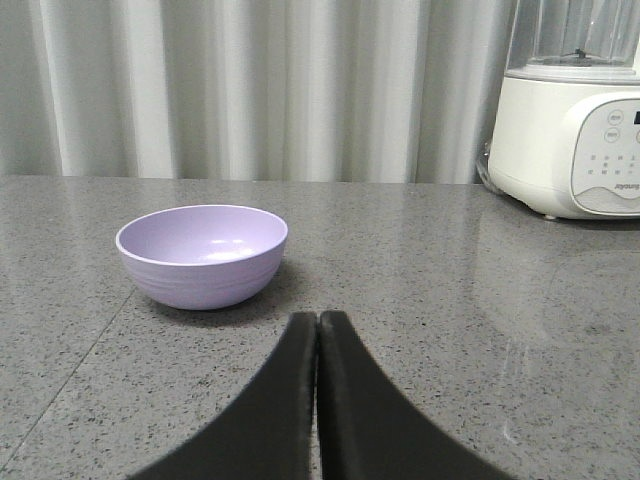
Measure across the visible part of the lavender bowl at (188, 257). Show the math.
Real size: about 11.6 cm
Edge pixels: (121, 257), (281, 257)
Size in the image = 281 - 121 = 160 px
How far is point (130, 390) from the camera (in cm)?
30.3
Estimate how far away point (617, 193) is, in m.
0.57
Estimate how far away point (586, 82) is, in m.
0.54
